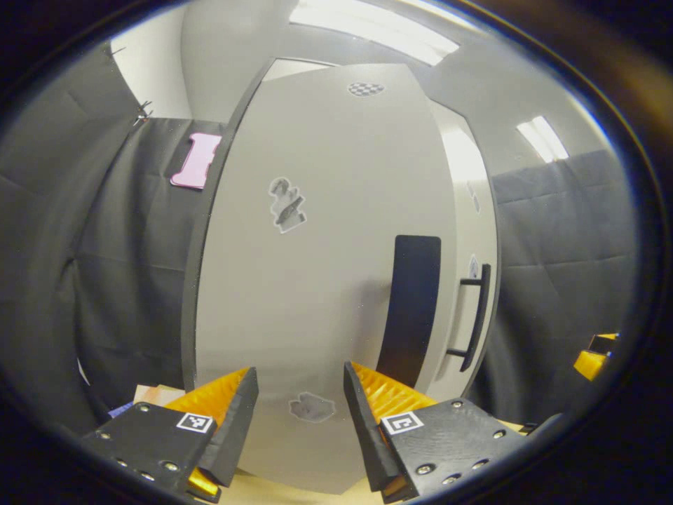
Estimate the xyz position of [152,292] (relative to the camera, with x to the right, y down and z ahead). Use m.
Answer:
(-0.661, 0.168, 0.602)

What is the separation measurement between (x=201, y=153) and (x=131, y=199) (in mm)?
386

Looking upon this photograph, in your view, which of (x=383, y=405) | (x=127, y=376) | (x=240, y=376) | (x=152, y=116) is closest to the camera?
(x=383, y=405)

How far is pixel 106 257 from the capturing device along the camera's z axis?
0.504m

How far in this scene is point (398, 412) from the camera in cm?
7.8

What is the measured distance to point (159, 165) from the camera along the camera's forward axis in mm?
661

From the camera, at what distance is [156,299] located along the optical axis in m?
0.606

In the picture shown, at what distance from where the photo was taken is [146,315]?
0.571 meters

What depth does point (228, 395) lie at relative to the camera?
0.089 m

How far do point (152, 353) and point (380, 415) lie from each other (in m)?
0.916

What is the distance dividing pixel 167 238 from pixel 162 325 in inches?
15.04

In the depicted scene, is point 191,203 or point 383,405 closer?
point 383,405

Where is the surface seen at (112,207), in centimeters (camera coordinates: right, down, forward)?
(-86.3, -21.5, 52.9)

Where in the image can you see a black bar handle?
[480,313]

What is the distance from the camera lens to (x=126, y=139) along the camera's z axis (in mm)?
543

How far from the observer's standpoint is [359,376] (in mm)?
123

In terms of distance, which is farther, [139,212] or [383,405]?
[139,212]

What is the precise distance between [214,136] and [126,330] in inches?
40.89
